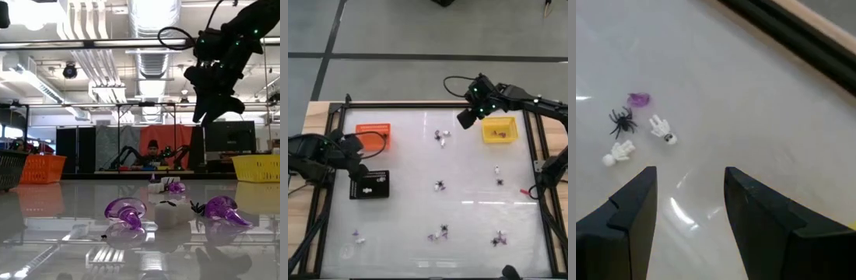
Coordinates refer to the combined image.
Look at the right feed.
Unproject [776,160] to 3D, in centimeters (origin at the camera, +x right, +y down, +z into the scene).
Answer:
(5.3, 1.9, 24.0)

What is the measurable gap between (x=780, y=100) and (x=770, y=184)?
77 mm

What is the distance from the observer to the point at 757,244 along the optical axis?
80 mm

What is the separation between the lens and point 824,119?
0.242m

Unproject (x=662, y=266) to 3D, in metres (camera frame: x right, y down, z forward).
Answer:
(-0.051, 0.121, 0.236)

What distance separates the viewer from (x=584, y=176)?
0.823 feet

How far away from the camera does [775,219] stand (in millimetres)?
70

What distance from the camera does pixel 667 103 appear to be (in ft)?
0.831

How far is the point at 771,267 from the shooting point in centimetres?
7.3

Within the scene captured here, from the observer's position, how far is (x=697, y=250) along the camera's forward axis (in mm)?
236

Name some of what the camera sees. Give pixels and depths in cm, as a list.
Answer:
- black spider [623,120]: 25.3 cm

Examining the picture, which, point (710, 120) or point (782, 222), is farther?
point (710, 120)

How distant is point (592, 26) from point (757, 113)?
210mm

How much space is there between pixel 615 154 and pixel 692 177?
81mm

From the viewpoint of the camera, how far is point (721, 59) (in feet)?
0.836

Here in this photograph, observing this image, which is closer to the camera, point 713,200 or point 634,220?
point 634,220

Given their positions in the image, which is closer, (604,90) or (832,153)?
(832,153)
